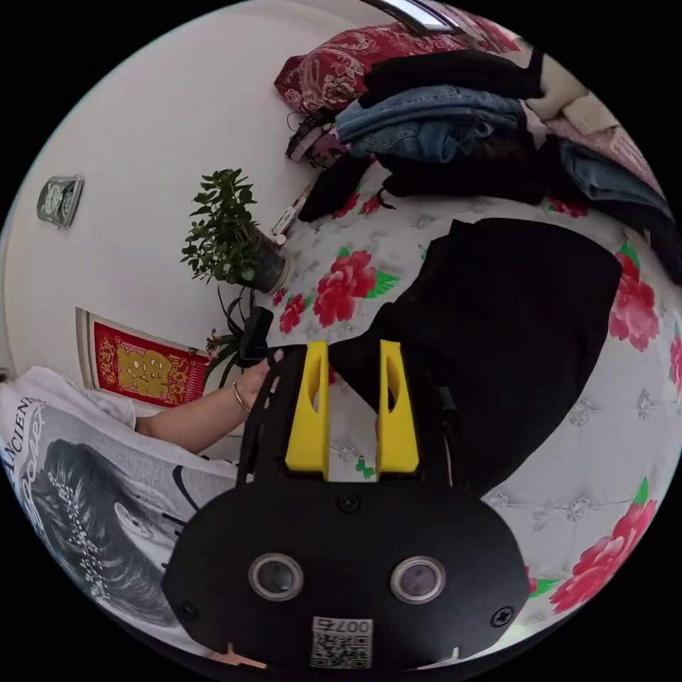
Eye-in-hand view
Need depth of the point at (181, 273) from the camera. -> Around 982mm.
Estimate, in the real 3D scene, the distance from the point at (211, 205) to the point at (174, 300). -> I'd say 775mm.
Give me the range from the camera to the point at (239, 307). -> About 1235mm from the camera.
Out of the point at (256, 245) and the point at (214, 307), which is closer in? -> The point at (256, 245) is closest.
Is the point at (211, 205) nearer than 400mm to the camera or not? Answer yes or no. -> no
